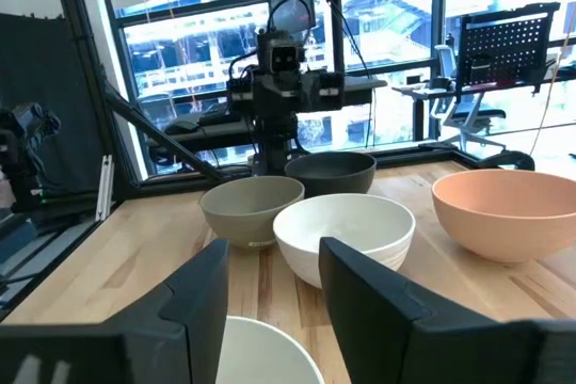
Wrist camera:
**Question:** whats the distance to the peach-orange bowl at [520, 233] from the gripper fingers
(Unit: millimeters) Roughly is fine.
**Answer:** 349 mm.

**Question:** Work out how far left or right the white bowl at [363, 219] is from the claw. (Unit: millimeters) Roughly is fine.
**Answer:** 135 mm to the right.

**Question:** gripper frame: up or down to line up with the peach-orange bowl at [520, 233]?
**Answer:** Down.

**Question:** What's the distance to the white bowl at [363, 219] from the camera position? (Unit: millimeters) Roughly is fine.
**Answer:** 430 mm.

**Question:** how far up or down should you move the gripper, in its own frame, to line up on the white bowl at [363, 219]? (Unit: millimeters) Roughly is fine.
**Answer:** 126 mm down.

